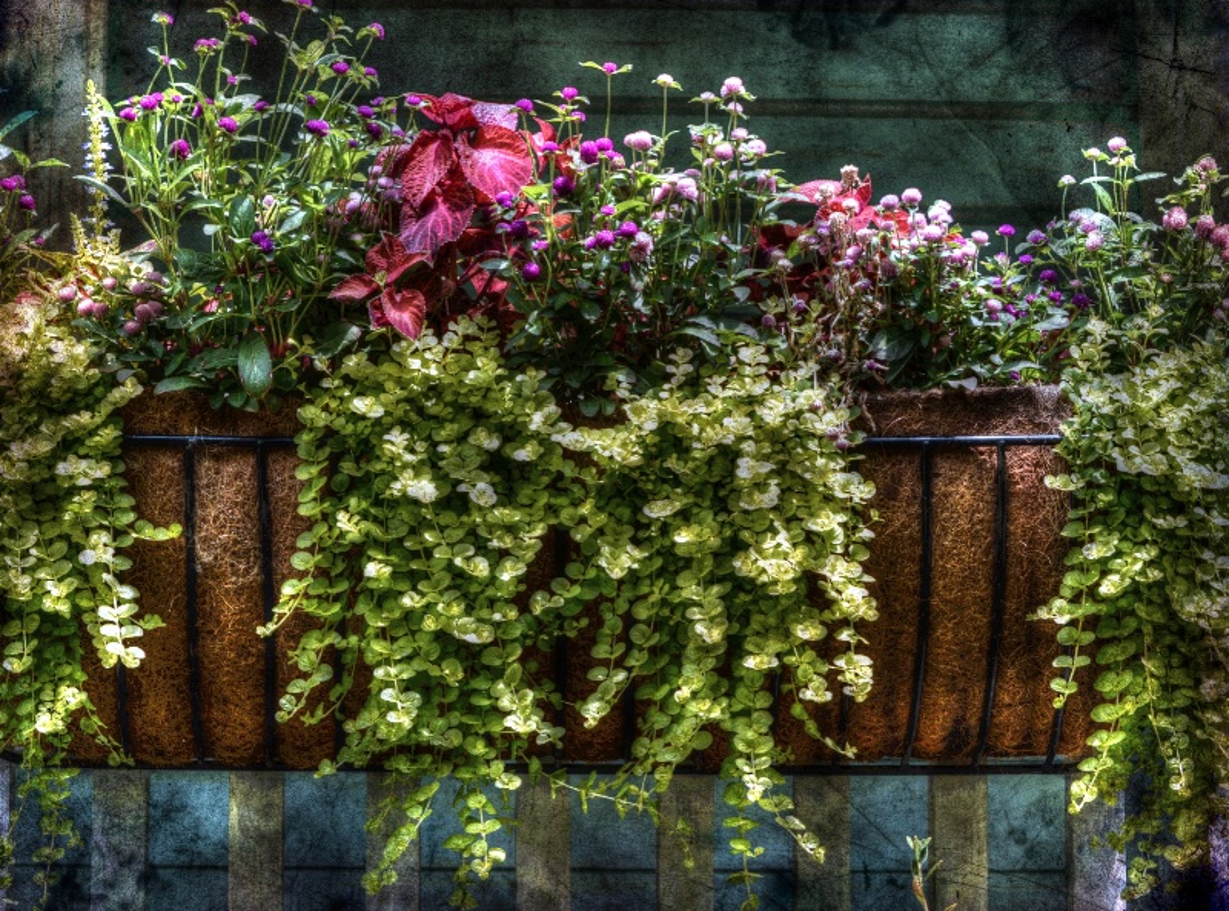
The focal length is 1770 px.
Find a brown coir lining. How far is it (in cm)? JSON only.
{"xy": [604, 742], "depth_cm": 130.0}
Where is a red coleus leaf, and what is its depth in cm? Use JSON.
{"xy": [438, 217], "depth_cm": 125.2}
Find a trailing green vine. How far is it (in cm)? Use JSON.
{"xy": [647, 550], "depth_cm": 122.7}
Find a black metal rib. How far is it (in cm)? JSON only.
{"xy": [269, 601], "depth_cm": 125.7}
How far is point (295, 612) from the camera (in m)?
1.25
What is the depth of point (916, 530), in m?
1.26
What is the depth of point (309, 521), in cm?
125.1
